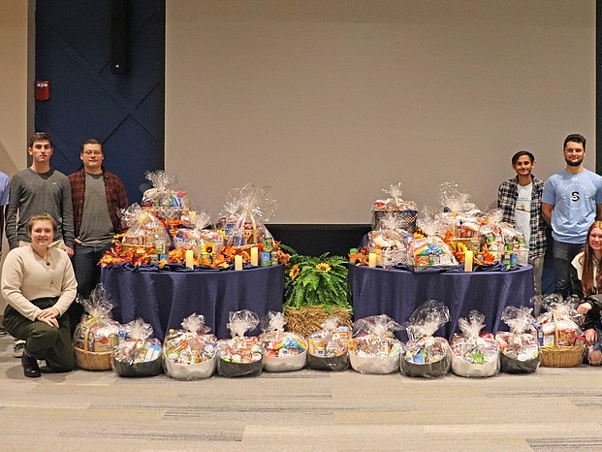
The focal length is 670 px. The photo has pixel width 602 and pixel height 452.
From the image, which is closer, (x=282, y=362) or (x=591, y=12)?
(x=282, y=362)

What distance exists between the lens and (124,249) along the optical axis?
441 cm

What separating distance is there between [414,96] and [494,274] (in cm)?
198

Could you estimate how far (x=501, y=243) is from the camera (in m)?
4.40

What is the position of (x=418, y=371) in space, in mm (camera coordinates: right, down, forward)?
(694, 857, 3931)

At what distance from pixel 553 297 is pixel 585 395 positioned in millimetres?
959

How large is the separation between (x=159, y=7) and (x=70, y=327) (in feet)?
9.26

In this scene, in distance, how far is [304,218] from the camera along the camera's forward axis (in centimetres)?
558

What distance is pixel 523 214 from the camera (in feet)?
16.9

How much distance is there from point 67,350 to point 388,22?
11.8ft

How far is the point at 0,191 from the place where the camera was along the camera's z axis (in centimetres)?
457

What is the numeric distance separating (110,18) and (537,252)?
397 cm

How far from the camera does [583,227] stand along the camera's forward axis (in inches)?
188

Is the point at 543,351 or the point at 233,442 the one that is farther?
the point at 543,351

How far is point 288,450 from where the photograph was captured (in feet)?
9.22

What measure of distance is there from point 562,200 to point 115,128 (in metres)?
3.63

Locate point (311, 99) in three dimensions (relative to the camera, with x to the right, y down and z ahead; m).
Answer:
(0.09, -1.06, 5.57)

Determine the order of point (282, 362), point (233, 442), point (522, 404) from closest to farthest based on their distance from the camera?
point (233, 442), point (522, 404), point (282, 362)

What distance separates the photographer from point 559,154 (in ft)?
18.4

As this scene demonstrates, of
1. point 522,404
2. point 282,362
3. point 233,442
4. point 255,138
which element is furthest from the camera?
point 255,138

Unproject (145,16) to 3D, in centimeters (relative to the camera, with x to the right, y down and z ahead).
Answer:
(-131, -176, 564)

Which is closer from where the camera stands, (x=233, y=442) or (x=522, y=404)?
(x=233, y=442)

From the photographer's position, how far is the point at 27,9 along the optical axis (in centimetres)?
556
